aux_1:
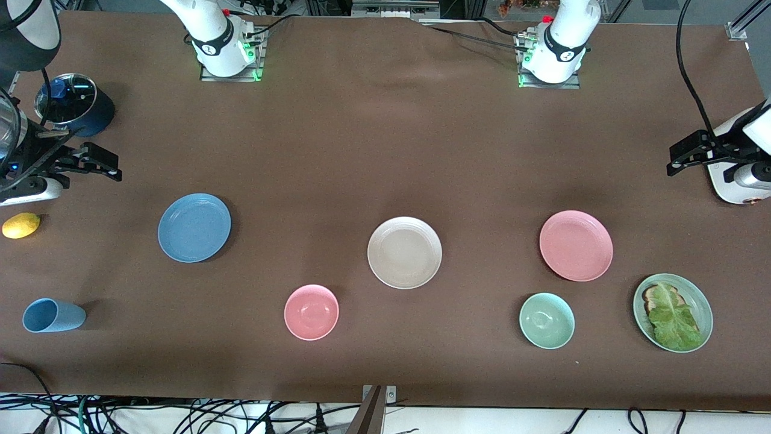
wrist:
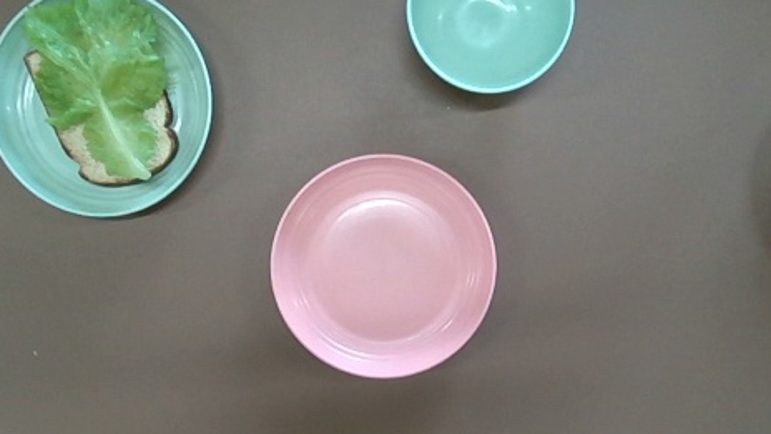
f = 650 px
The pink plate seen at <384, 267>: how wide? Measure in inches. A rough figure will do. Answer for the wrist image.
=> around 8 inches
